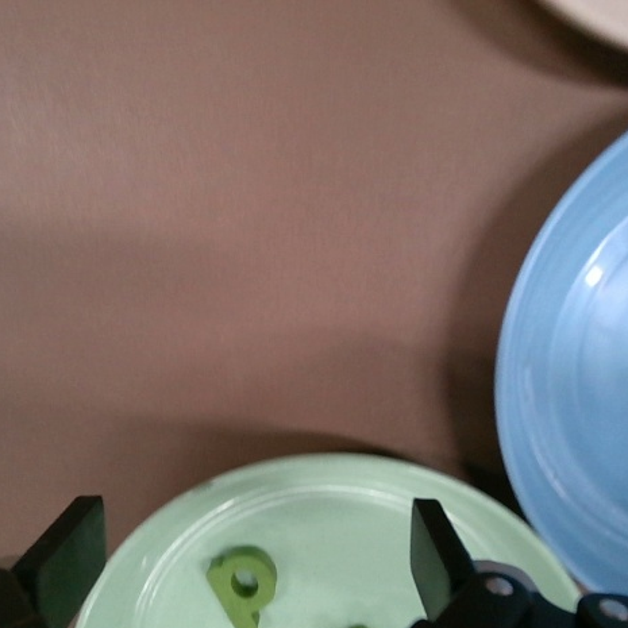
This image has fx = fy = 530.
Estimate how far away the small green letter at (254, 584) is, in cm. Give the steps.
True size ≈ 2.5 cm
Edges: (222, 603), (276, 573)
Apparent size = √((276 - 222)² + (603 - 573)²) = 62 px
Distance from the camera = focal length · true size / apparent size = 530 · 2.5 / 62 = 21.4 cm
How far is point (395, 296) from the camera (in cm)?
19.8
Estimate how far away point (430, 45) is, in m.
0.186
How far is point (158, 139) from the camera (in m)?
0.192
